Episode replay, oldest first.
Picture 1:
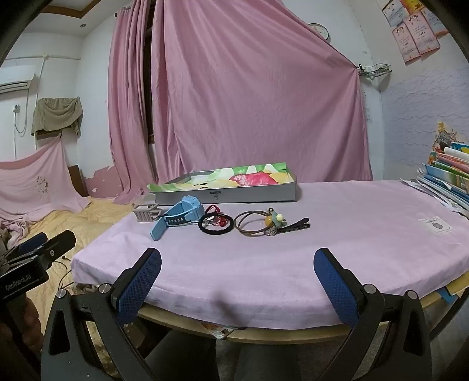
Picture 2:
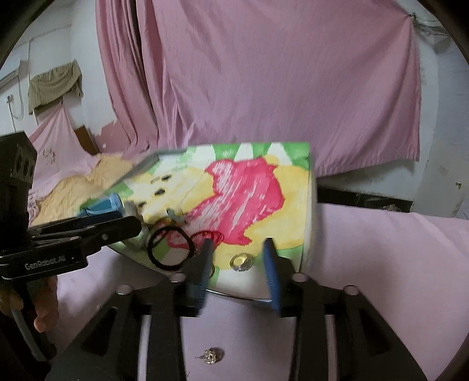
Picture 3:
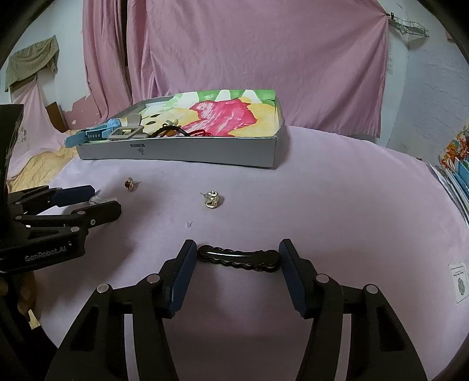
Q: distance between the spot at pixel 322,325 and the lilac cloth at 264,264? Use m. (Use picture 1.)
about 0.095 m
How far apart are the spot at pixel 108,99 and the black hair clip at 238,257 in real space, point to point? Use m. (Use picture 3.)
about 1.824 m
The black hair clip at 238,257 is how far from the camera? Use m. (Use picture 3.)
about 0.115 m
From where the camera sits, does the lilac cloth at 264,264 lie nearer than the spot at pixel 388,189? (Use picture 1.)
yes
